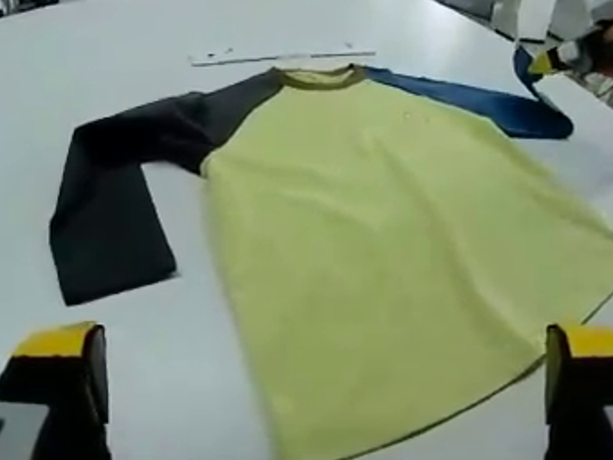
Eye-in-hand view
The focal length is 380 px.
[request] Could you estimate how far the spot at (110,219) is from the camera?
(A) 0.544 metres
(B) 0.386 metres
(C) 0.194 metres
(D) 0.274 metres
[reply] D
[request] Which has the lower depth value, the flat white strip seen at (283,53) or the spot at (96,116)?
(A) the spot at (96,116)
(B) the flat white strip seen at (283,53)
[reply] A
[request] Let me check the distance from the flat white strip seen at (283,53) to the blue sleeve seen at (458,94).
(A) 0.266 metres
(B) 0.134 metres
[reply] A
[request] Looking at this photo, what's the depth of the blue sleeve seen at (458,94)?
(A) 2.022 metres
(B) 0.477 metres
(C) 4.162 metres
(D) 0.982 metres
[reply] B
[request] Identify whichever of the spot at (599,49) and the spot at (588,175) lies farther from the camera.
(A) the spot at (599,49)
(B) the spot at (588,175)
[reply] B
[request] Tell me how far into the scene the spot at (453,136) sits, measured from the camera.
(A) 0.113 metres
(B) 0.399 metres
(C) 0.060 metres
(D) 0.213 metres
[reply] B
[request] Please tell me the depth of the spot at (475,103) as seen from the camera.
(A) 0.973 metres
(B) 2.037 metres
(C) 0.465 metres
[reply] C
